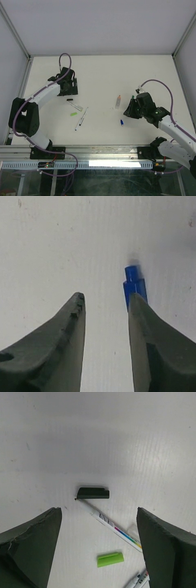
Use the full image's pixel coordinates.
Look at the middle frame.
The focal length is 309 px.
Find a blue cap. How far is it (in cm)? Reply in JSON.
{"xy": [133, 284], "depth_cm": 21.7}
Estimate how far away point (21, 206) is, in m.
0.259
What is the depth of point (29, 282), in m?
0.279
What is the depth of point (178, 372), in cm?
4.7
